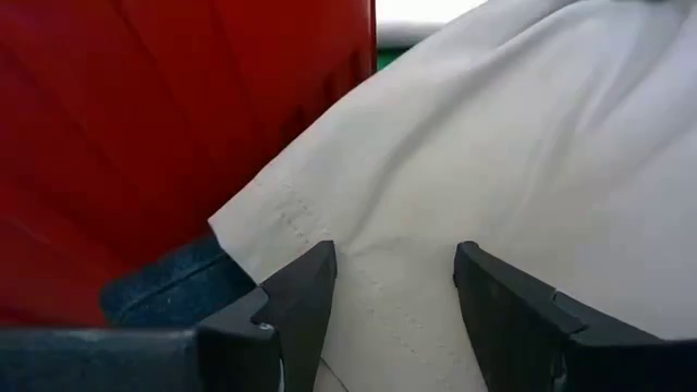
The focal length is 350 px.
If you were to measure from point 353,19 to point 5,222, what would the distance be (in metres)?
0.203

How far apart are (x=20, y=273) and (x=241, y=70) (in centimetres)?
11.0

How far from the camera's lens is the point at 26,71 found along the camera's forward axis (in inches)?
3.64

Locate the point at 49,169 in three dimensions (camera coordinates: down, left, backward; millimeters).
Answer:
(-9, 92, -106)

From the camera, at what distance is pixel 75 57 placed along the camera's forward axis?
0.101 meters

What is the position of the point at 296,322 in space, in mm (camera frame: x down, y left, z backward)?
(24, 11, -68)

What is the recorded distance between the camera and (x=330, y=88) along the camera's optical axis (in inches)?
9.22

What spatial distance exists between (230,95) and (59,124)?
6.8 cm

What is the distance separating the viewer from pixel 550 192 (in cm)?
12.5

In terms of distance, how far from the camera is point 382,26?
33.7 cm

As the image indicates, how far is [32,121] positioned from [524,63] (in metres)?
0.174

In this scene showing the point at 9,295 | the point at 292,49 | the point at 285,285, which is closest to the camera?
the point at 285,285

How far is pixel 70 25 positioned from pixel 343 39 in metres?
0.157

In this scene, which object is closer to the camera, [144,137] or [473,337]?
[473,337]

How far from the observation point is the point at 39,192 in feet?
0.347

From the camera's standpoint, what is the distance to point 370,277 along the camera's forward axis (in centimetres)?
11.3

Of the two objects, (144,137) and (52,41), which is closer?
(52,41)

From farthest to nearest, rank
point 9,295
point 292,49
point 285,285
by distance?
point 292,49, point 9,295, point 285,285

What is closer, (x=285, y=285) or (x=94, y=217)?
(x=285, y=285)

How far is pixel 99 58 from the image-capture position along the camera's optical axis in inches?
4.18

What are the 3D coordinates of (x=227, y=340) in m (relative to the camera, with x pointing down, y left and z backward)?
(0.017, 0.015, -0.042)

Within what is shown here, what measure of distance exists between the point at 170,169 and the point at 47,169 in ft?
0.143

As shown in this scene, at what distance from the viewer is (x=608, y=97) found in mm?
139
